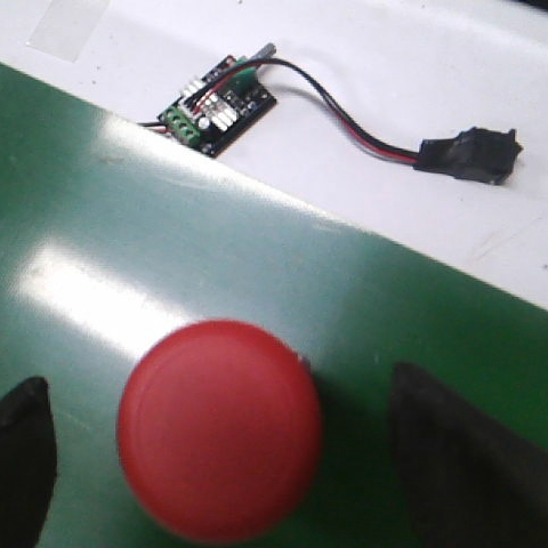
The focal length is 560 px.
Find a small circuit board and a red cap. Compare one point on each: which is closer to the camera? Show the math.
Small circuit board: at (218, 105), depth ≈ 26.9 cm
Red cap: at (220, 428), depth ≈ 10.4 cm
Comparison: 10.4 < 26.9
Closer: red cap
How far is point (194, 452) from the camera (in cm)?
10.3
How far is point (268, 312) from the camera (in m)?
0.180
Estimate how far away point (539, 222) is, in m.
0.248
